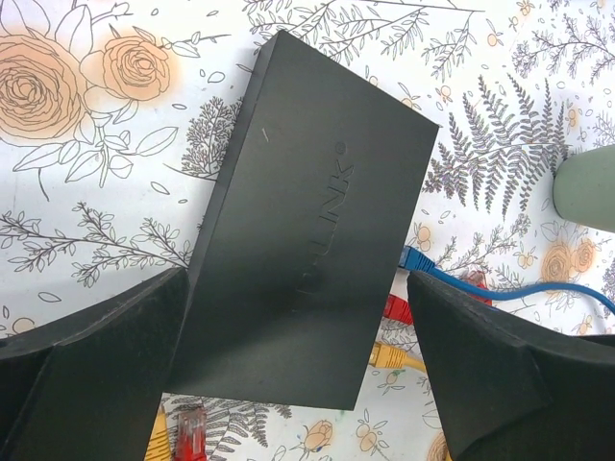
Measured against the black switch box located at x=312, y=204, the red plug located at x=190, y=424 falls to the left in the image.
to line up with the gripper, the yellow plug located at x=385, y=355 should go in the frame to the left.
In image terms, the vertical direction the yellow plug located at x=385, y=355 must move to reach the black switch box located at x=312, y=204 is up.
